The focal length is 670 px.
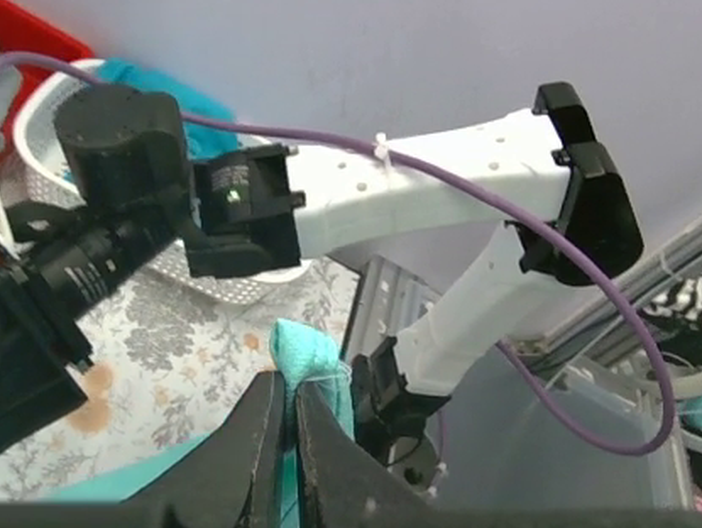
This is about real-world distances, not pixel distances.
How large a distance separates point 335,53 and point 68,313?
0.51 m

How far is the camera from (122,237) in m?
0.41

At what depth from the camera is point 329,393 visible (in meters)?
0.14

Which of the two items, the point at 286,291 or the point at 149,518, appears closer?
the point at 149,518

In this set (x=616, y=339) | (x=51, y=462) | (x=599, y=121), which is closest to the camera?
(x=51, y=462)

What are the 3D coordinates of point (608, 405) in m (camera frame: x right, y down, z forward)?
(0.388, 0.215, 1.028)

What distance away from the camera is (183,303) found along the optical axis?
2.466ft

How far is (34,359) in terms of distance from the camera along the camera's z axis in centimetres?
37.4

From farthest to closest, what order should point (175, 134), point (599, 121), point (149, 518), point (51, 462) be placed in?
point (599, 121) > point (51, 462) > point (175, 134) > point (149, 518)

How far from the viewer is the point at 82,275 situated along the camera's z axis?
39.5cm

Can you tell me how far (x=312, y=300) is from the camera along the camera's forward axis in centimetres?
86.2

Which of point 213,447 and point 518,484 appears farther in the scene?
point 518,484

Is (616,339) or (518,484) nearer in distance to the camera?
(518,484)

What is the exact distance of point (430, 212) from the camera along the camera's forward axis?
0.46m

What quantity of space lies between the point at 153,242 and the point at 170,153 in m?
0.07

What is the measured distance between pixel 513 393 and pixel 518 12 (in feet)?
1.64

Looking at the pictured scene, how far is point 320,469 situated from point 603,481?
94.8 cm

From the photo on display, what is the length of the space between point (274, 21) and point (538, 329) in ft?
1.89

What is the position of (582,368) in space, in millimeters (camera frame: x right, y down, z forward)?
(355, 161, 1045)

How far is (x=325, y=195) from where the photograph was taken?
17.03 inches

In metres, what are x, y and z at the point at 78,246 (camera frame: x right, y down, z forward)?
(-0.168, -0.011, 0.398)

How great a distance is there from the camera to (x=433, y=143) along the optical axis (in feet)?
1.50

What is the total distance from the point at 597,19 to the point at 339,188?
1.452 ft
